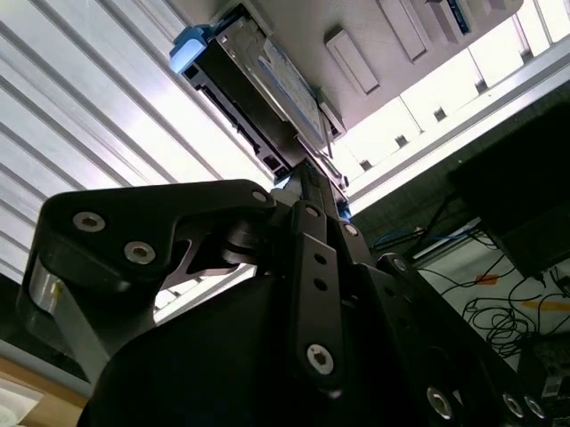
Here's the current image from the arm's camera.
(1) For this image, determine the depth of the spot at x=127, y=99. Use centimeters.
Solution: 30.9 cm.
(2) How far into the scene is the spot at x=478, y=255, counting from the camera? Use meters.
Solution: 1.281 m.
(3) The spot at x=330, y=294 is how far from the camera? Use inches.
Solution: 3.2 in.
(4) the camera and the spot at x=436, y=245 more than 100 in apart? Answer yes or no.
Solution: No.
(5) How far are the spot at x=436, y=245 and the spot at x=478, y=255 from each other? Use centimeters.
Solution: 25.1 cm.
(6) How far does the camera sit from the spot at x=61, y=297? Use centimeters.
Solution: 7.5 cm.
